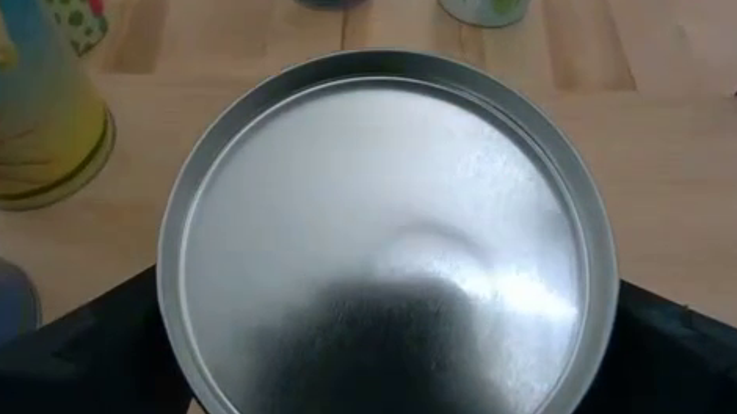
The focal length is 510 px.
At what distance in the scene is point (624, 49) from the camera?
1.134 ft

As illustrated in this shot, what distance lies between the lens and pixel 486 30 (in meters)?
0.34

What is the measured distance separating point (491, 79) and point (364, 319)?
0.05 meters

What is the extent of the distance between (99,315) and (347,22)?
0.30 metres

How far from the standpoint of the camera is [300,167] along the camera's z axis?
93mm

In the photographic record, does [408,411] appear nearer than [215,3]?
Yes

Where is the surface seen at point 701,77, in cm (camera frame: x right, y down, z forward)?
(21.5, -8.4, 33.8)

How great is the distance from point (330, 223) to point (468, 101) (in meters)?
0.04

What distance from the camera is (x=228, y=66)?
31.1cm

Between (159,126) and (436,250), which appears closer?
(436,250)

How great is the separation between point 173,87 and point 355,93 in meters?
0.18

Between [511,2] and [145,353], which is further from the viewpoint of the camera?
[511,2]

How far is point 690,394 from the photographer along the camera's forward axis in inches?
2.72

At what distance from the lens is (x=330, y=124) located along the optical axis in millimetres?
96

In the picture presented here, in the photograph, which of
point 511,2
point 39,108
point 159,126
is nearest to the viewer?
point 39,108

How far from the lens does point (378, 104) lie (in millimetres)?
98

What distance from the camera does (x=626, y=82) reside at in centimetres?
33.1

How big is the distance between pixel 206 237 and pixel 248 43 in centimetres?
26.7

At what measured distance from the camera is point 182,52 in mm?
314

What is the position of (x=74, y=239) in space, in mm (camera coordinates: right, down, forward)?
(-124, 14, 206)

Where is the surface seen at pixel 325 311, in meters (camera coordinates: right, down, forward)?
(-0.007, 0.017, 0.083)

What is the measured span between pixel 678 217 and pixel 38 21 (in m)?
0.27

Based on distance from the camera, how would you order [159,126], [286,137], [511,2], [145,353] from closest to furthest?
[145,353], [286,137], [159,126], [511,2]
